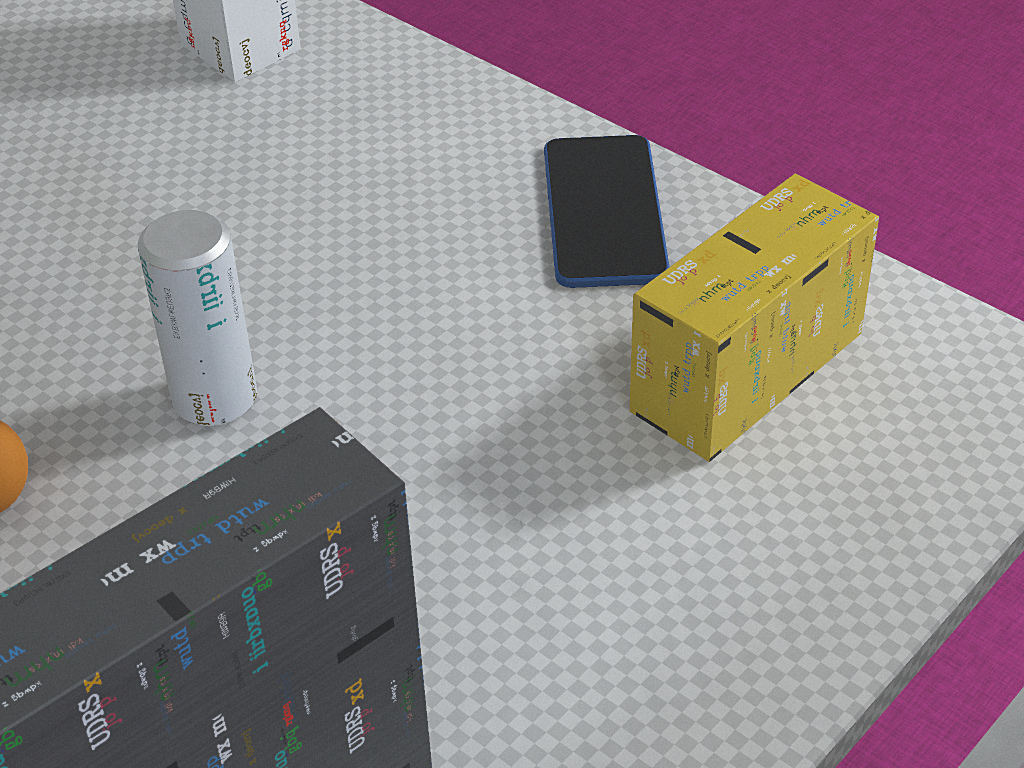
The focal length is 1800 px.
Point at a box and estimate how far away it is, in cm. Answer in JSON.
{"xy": [750, 315], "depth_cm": 102.5}
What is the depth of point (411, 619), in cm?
74.4
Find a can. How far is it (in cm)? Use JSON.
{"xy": [198, 316], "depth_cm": 104.1}
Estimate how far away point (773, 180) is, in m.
2.792
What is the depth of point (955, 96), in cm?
293.9
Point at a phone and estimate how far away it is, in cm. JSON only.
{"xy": [604, 211], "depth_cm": 123.7}
